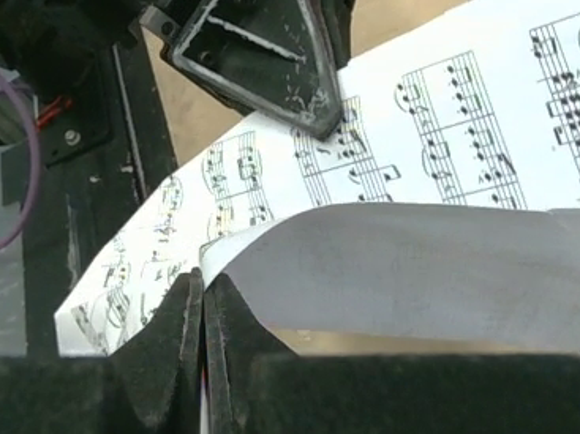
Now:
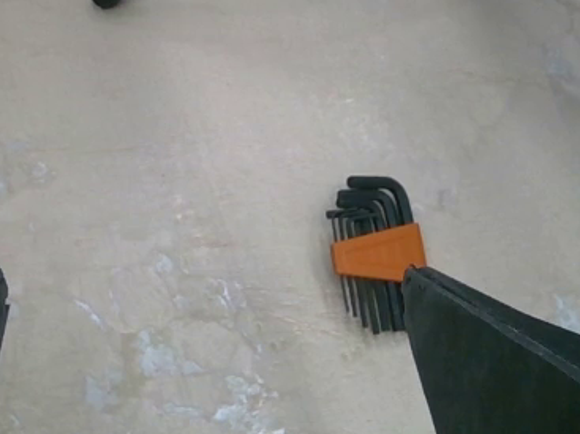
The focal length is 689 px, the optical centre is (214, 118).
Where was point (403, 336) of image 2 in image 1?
out of view
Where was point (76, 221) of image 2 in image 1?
hidden
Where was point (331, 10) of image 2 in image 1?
hidden
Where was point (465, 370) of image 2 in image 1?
on the gripper
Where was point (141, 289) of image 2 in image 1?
out of view
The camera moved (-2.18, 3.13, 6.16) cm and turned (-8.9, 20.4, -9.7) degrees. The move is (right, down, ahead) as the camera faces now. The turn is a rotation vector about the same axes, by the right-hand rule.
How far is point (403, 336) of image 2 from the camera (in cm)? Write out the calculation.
Same point in image 1: out of view, so can't triangulate
Estimated depth ≈ 33.3 cm
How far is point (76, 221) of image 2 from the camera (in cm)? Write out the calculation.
Same point in image 1: hidden, so can't triangulate
Estimated depth ≈ 36.8 cm
